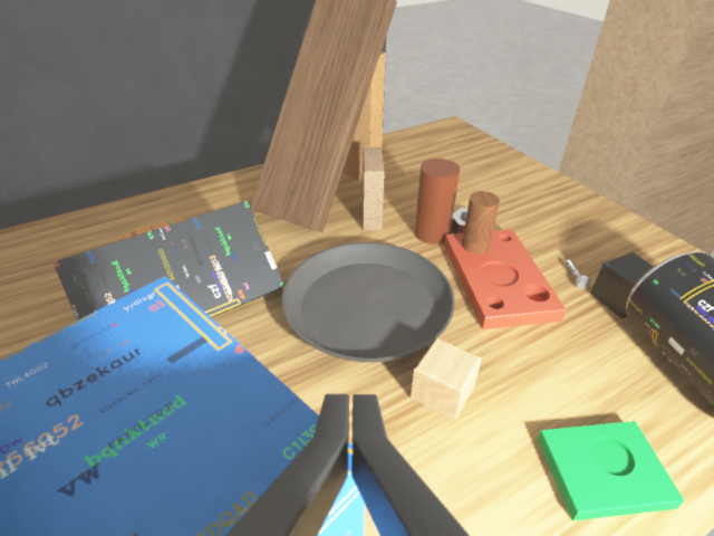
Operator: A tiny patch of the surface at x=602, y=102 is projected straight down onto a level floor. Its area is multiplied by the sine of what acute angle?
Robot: Approx. 0°
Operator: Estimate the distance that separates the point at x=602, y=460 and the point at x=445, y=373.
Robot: Approx. 11 centimetres
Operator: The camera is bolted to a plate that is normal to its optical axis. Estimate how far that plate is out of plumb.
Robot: Approx. 40°
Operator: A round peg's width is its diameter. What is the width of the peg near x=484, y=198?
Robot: Approx. 3 centimetres
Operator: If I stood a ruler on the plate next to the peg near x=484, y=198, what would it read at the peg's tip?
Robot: Approx. 5 centimetres
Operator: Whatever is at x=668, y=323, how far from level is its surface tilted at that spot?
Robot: Approx. 79°
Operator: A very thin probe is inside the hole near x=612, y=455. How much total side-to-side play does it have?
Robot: Approx. 3 centimetres
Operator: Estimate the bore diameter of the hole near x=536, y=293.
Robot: Approx. 2 centimetres
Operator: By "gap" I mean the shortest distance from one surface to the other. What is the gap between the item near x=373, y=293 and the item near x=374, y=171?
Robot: Approx. 4 centimetres
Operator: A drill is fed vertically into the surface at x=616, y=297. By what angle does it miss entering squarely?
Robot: Approx. 90°
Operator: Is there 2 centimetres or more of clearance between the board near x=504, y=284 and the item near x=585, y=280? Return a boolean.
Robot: True
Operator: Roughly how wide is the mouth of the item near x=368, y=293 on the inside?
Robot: Approx. 14 centimetres
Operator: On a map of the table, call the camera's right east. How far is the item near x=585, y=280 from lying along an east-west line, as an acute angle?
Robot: Approx. 82°
